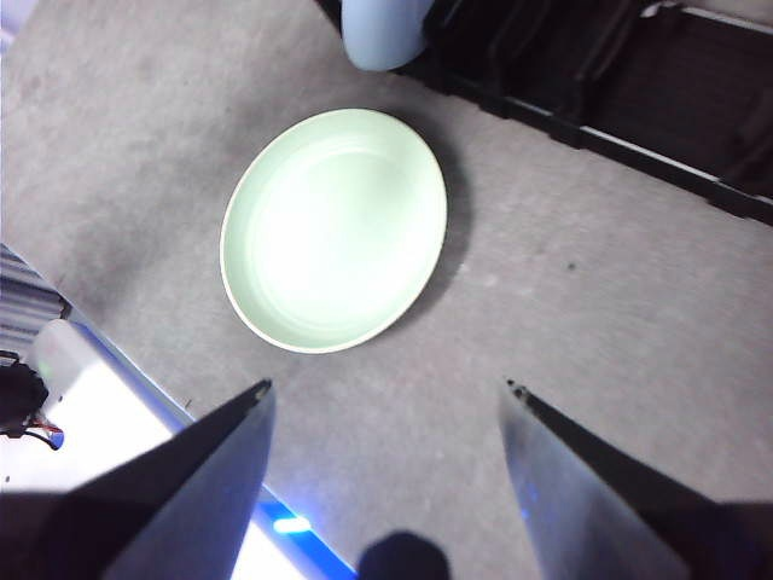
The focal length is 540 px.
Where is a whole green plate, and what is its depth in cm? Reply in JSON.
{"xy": [335, 231], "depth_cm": 44.8}
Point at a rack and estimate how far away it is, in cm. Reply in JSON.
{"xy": [604, 73], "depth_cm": 37.7}
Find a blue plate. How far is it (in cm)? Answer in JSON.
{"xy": [381, 34], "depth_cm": 38.1}
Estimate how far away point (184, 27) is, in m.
0.585
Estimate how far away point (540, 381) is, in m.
0.357
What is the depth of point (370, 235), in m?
0.433
